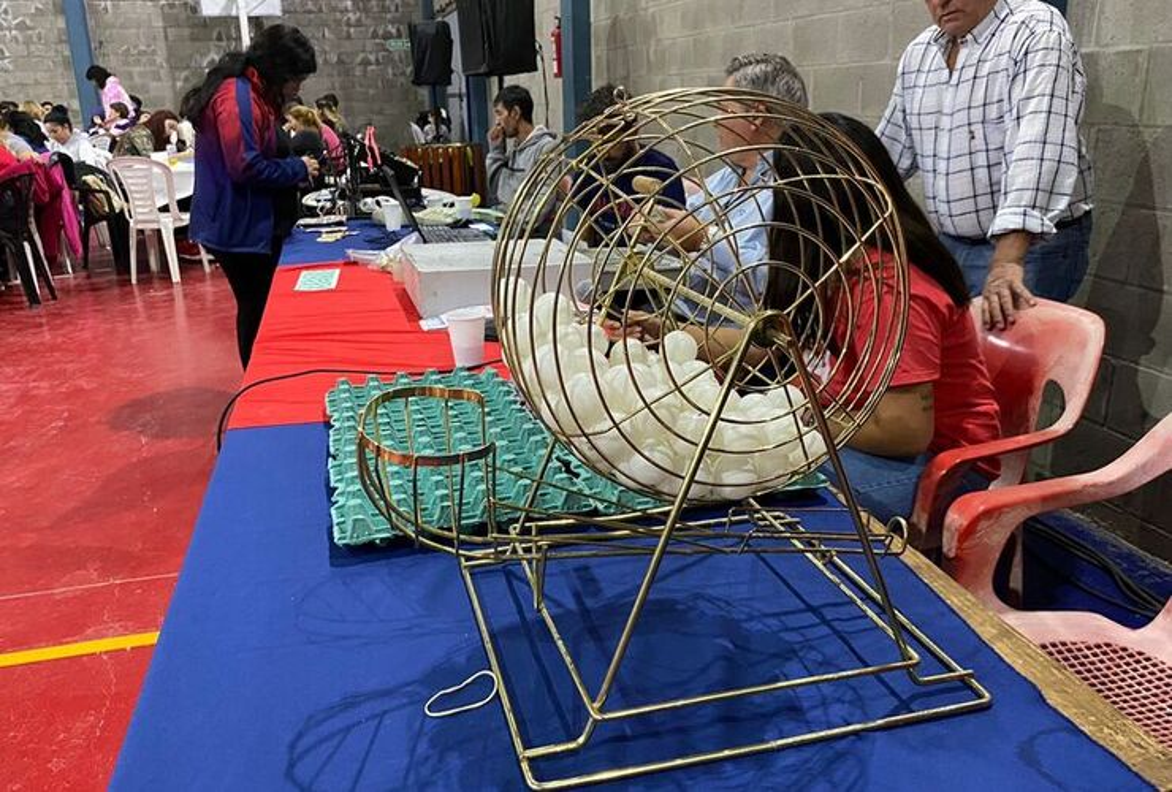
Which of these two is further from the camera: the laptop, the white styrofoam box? laptop
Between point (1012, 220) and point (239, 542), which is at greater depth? point (1012, 220)
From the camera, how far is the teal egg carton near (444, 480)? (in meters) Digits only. 1.49
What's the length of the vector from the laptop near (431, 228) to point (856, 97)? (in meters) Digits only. 1.10
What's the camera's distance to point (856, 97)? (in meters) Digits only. 3.13
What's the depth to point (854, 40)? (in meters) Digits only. 3.09
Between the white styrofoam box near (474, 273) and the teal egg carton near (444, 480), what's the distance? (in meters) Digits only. 0.79
